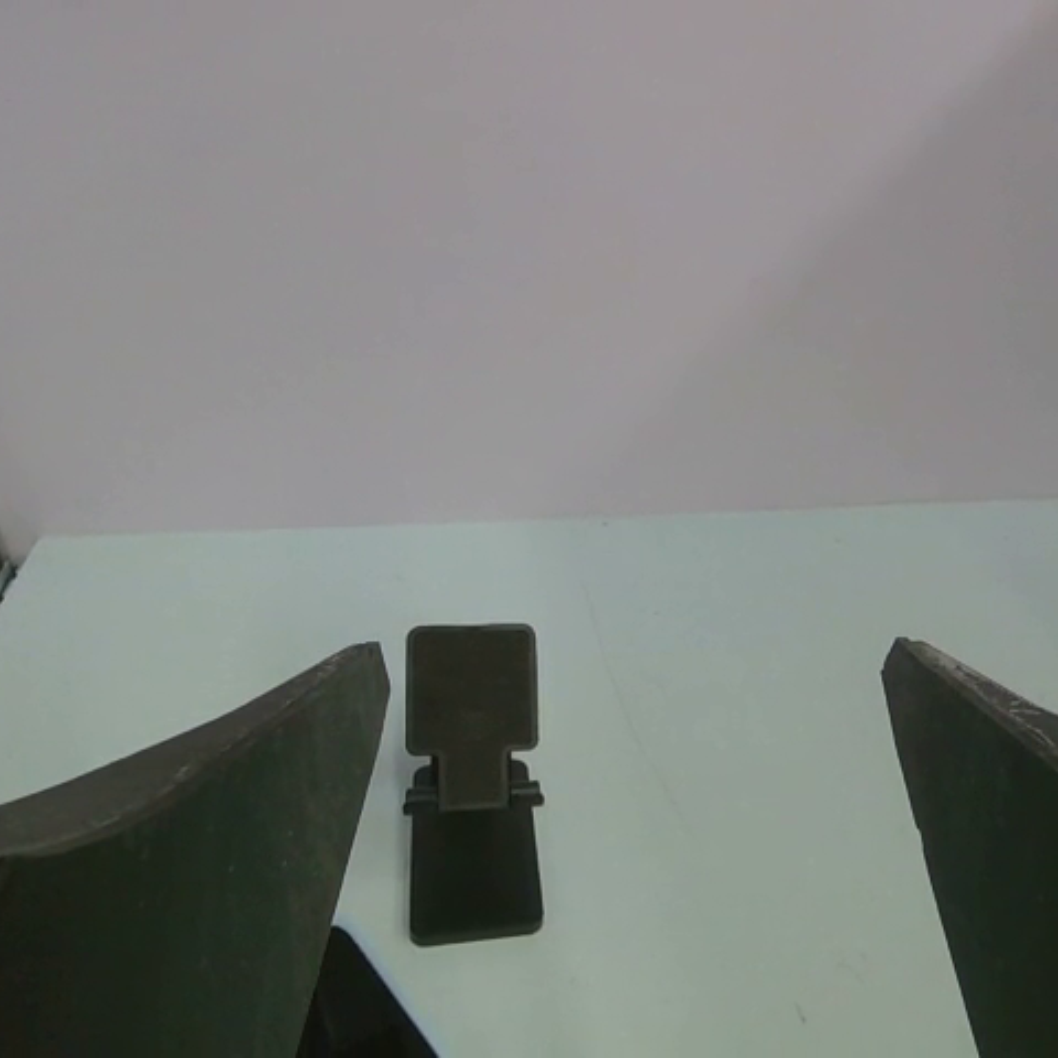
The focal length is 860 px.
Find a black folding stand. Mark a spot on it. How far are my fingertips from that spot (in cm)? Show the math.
Where the fingertips would meet: pixel (636, 638), depth ≈ 14.9 cm
Black folding stand: pixel (470, 684), depth ≈ 44.9 cm
Forward = object depth - fingertip depth = 44.9 - 14.9 = 30.0 cm
Right of the fingertips ≈ -9.0 cm
Down from the fingertips ≈ 6.0 cm
Total distance = √(forward² + right² + down²) = √(30.0² + (-9.0)² + 6.0²) = 31.9 cm
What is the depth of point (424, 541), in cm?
73.1
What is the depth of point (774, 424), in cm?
77.7
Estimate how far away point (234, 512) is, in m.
0.700
